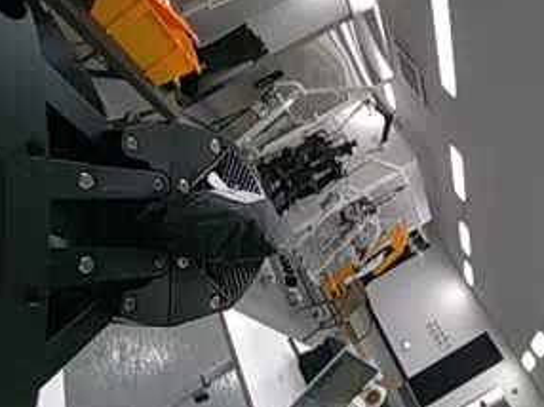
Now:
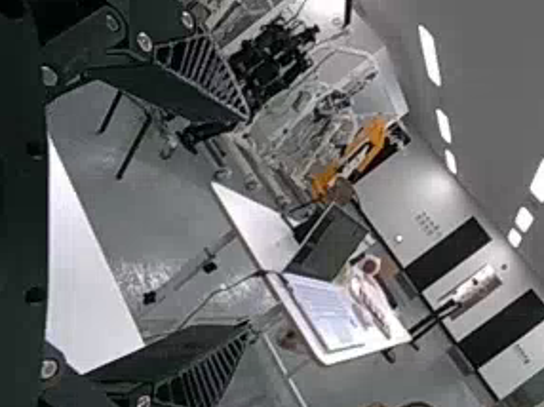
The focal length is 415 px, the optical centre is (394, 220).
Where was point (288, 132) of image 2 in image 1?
[312, 229]
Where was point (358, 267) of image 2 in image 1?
[361, 398]
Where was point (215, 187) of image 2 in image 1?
[226, 312]
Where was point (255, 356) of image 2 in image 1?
out of view
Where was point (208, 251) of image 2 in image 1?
[203, 380]
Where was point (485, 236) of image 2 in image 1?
[498, 355]
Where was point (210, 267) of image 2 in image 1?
[201, 397]
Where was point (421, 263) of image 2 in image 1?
[427, 375]
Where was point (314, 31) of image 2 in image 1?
[352, 145]
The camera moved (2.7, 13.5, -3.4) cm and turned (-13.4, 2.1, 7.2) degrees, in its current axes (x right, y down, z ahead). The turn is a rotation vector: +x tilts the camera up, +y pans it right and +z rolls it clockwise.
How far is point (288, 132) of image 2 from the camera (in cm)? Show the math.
In image 1: (312, 229)
Lens distortion: small
Corrected for the turn = (312, 229) rotated by (13.4, -2.1, -7.2) degrees = (290, 142)
Parallax in y = 142 − 132 = 10 px
Pixels from centre = 142 − 220 = -78 px
Depth = (focal length × move down − pixels from centre × move ahead) / parallax = (415 × 13.5 − (-78) × (-3.4)) / 10 = (5602.5 − 265.2) / 10 = 5337.3 / 10 = 533.7 cm
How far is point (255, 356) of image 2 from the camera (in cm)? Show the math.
In image 1: out of view, so can't triangulate
Depth by eye ≈ 214.1 cm
